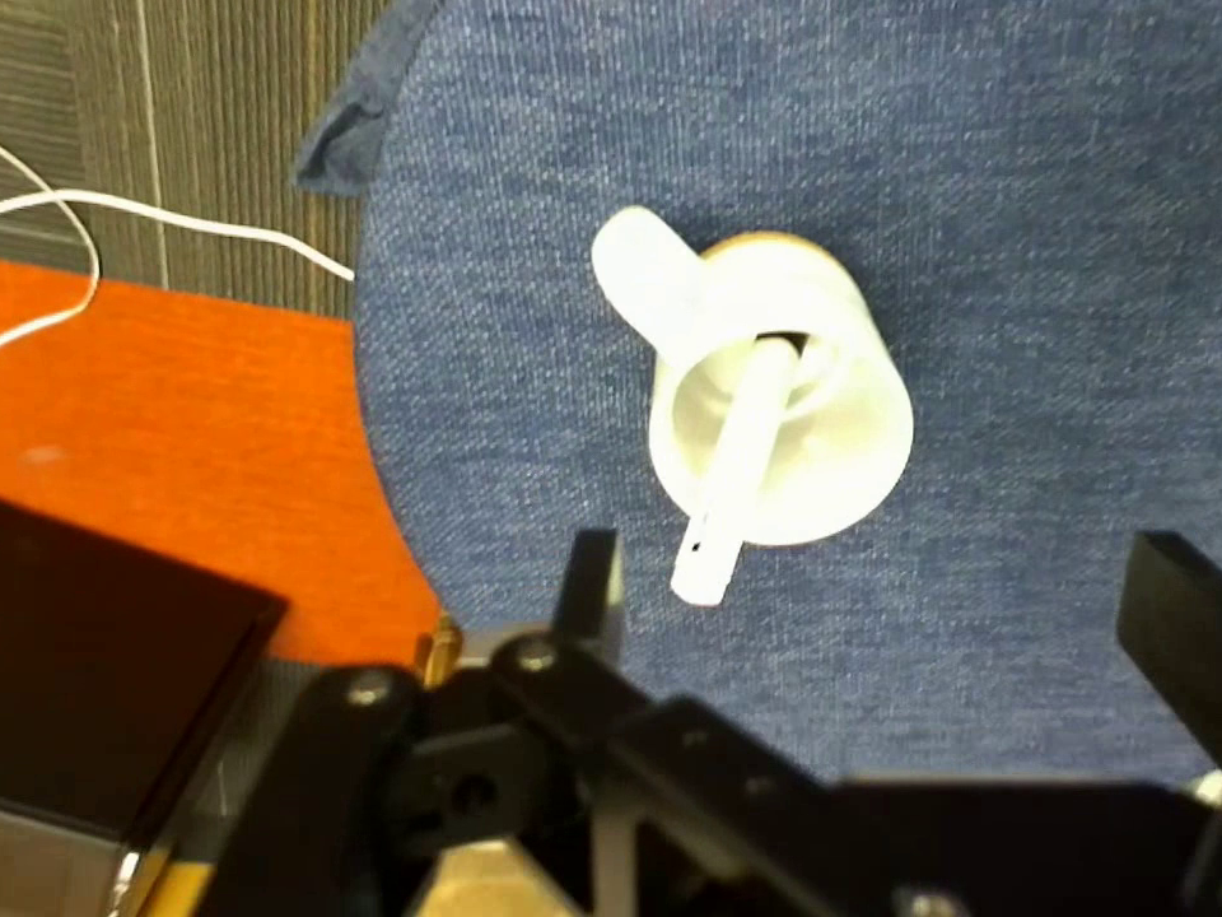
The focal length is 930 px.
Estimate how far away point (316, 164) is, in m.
1.048
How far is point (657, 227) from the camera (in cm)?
33.9
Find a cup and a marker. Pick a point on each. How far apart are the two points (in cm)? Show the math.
Cup: at (789, 293), depth ≈ 31.7 cm
Marker: at (738, 464), depth ≈ 32.4 cm
Difference across the image ≈ 6.0 cm
Depth difference = 32.4 - 31.7 = 0.7 cm
Total distance = sqrt(difference across the image^2 + depth difference^2) = sqrt(6.0^2 + 0.7^2) = 6.0 cm
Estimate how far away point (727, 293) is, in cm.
32.1
